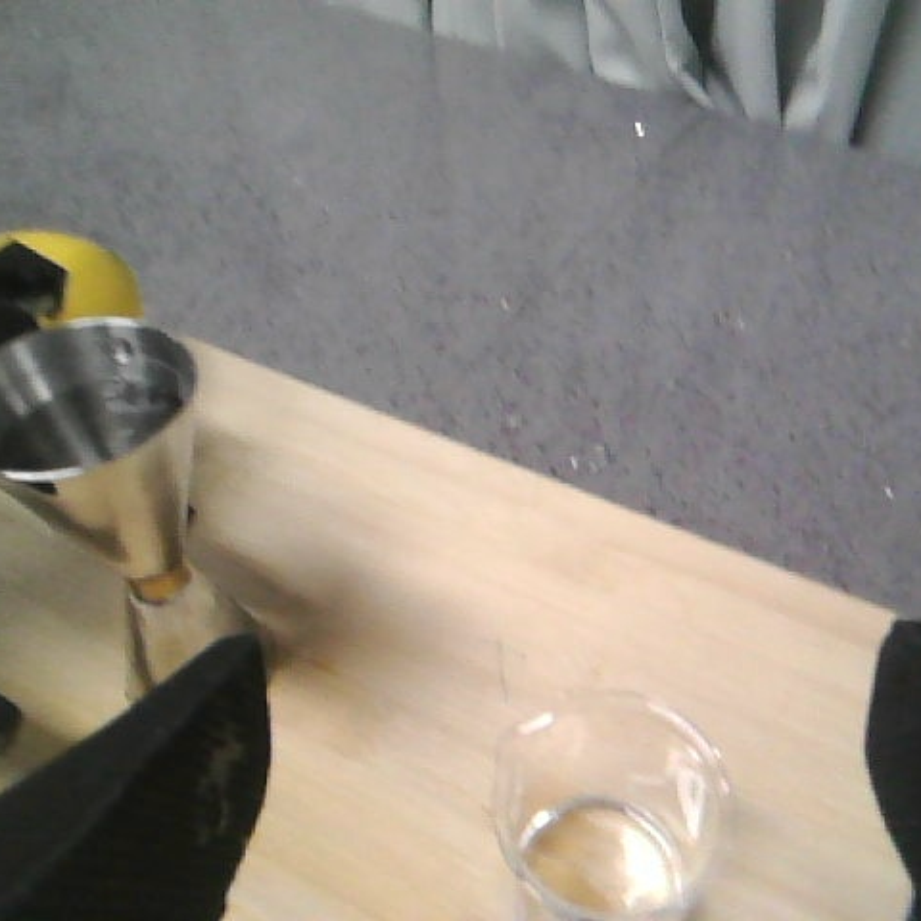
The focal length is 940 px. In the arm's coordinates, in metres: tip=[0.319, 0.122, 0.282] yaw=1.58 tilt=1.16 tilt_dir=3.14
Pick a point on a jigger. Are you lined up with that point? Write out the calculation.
Jigger: at (77, 417)
Spot straight below the gripper: below the picture
Gap right in the picture ≈ -0.100 m
Gap up in the picture ≈ 0.082 m
Picture right, in the arm's axes = (cos(yaw), sin(yaw)) = (cos(1.58), sin(1.58)) = (-0.009, 1.000)
Picture up, in the arm's axes = (-sin(yaw), cos(yaw)) = (-1.000, -0.009)
Move = gap right × picture right + gap up × picture up = -0.100 × (-0.009, 1.000) + 0.082 × (-1.000, -0.009) = (-0.081, -0.101) m
New position = tip + move = (0.319, 0.122) + (-0.081, -0.101) = (0.238, 0.021) m
Length of the move = √((-0.081)² + (-0.101)²) = 0.129 m
Lined up (within 0.02 m)? 0.129 ≥ 0.02, so no
